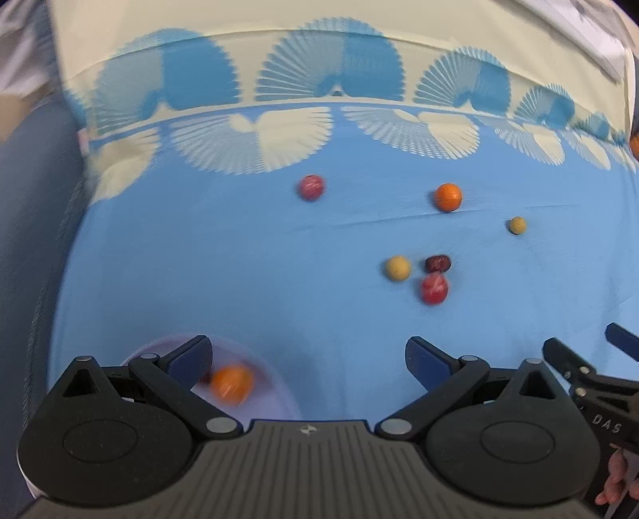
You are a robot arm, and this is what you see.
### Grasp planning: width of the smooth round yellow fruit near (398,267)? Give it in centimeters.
2.7 centimetres

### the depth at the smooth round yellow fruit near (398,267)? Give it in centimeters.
30.0 centimetres

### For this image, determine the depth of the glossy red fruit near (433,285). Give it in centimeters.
28.5 centimetres

